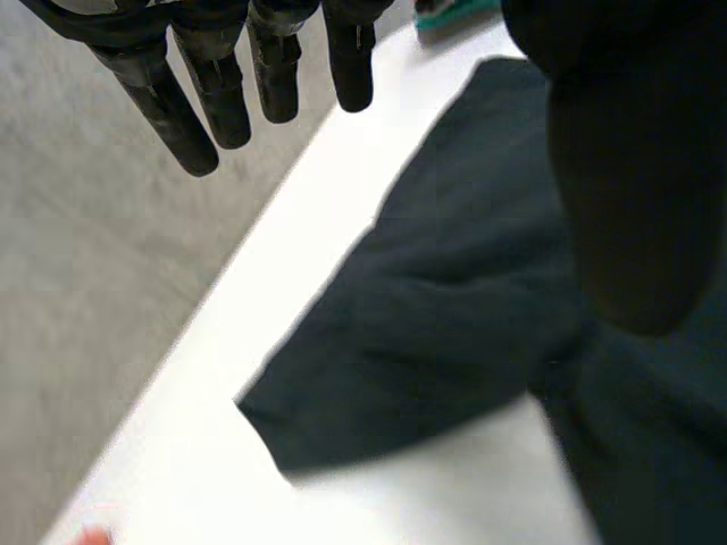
From point (113, 372), how far is point (89, 307) in inches? Tell me briefly.
=> approx 4 inches
What's the length of the vector from point (98, 83) to point (130, 182) in inches? Tell me briefly.
=> Just about 5 inches.
Compute the depth of point (98, 83) in camera coordinates. Give it in inches. Tell me briefly.
=> Point (98, 83) sits about 24 inches away.
How far is point (215, 299) located from point (49, 413) in inches? Tell me briefly.
=> Close to 10 inches.
